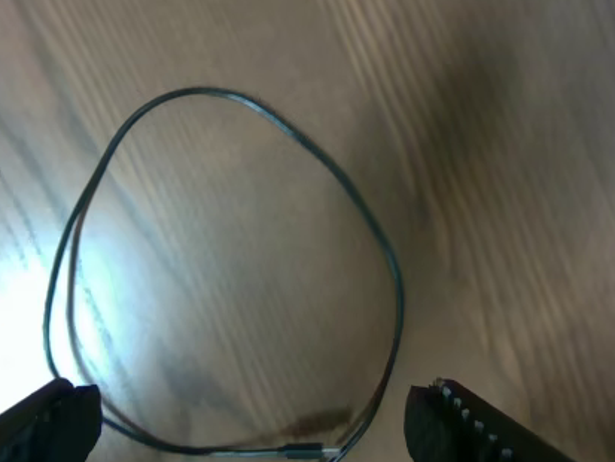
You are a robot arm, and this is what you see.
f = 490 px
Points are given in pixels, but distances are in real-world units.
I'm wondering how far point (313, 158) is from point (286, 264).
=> Looks like 8.0 centimetres.
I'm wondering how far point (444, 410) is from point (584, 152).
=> Looks like 37.5 centimetres.
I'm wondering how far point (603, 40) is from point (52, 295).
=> Looks like 45.9 centimetres.
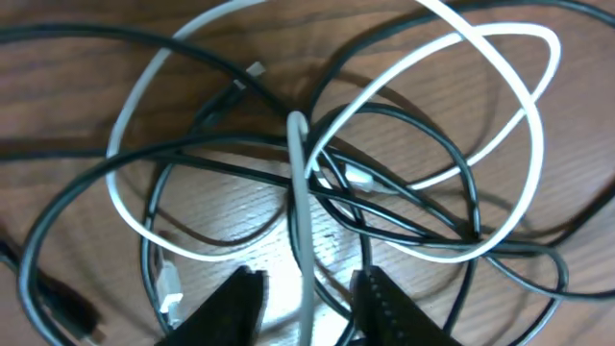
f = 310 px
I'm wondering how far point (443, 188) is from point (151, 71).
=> Looks like 15.3 centimetres.
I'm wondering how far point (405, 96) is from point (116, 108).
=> Looks like 13.1 centimetres.
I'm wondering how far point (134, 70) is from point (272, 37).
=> Looks like 5.9 centimetres.
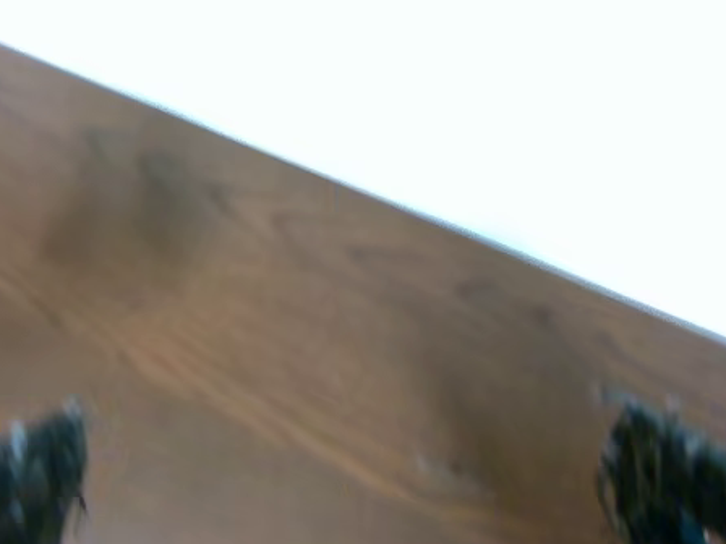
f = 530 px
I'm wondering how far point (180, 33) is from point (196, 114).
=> Looks like 11.7 centimetres.
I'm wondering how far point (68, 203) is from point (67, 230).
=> Looks like 4.5 centimetres.
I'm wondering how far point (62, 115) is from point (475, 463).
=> Looks like 68.8 centimetres.
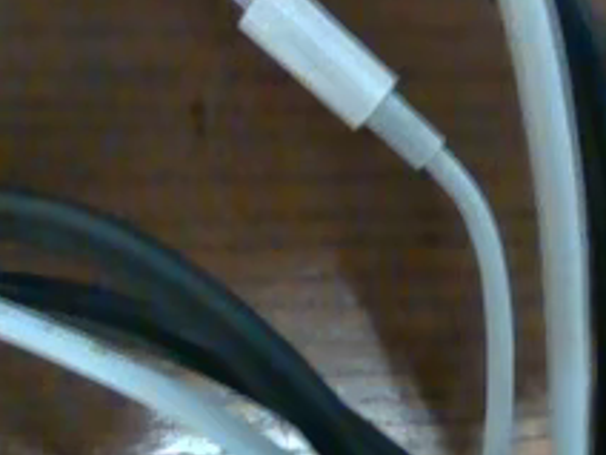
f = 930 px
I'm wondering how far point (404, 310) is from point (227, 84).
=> Looks like 3.4 centimetres.
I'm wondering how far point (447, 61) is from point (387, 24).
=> Looks like 0.8 centimetres.
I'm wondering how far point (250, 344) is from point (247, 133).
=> Looks like 3.2 centimetres.
